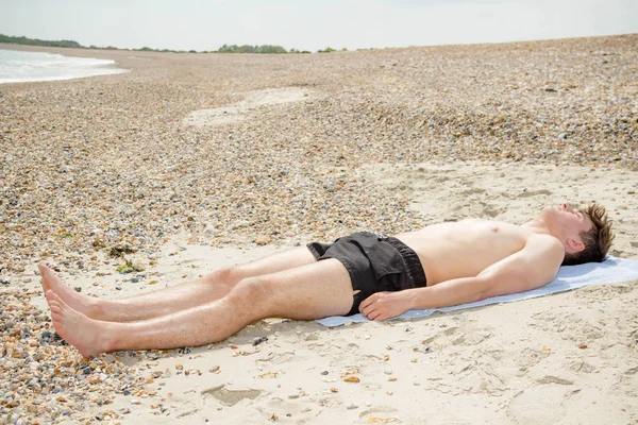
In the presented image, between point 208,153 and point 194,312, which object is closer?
point 194,312

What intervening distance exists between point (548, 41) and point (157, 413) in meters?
18.4

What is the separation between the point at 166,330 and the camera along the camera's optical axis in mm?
3580

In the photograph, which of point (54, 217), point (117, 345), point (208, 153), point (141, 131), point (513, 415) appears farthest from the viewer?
point (141, 131)

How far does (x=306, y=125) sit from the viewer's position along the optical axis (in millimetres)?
10859

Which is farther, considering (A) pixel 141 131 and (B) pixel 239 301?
(A) pixel 141 131

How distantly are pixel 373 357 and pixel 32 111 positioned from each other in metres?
11.4

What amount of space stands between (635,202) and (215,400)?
5040 mm

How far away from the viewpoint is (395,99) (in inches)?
465

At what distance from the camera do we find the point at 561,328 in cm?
357

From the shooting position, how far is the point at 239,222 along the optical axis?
6.52m

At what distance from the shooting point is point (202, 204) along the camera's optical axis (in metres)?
7.05

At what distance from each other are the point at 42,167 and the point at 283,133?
151 inches

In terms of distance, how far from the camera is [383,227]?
638 centimetres

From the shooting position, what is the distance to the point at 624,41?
53.8ft

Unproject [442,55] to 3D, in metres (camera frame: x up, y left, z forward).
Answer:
(4.55, -3.60, 18.02)

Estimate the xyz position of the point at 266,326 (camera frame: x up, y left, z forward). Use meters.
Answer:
(-0.74, 0.34, 4.02)

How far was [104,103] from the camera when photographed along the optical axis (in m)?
13.8

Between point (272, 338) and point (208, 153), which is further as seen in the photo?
point (208, 153)

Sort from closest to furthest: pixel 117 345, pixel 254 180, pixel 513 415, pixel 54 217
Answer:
pixel 513 415, pixel 117 345, pixel 54 217, pixel 254 180

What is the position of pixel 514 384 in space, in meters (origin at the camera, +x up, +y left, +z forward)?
(-0.84, -0.96, 3.05)

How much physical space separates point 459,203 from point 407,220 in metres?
0.73

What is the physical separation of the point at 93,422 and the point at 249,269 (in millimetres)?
1488
